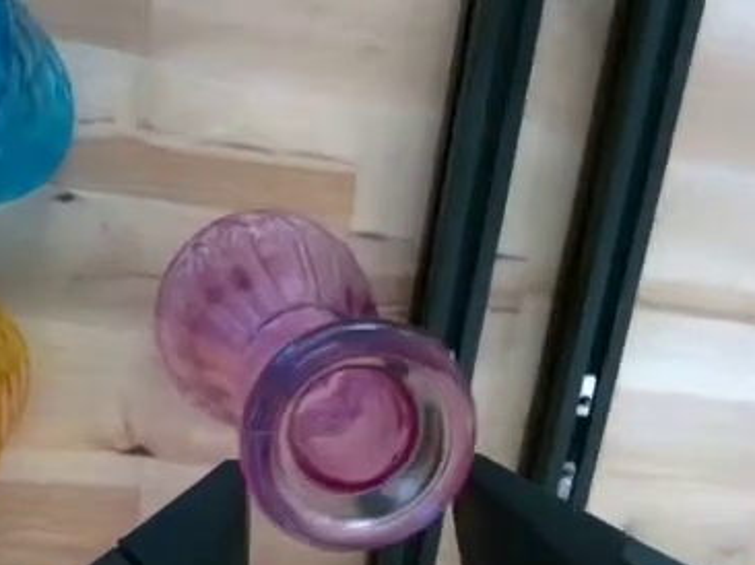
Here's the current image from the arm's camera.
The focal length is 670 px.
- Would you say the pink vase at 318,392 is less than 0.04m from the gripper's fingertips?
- Yes
